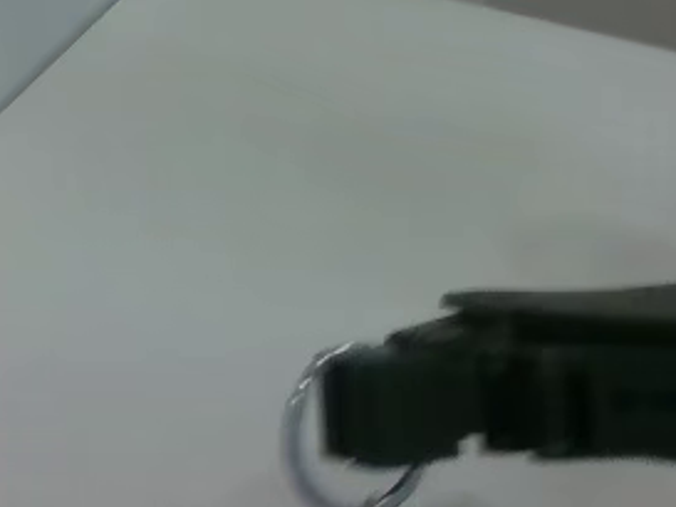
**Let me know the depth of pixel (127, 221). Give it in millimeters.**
631 mm.

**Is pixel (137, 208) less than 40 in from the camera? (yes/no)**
Yes.

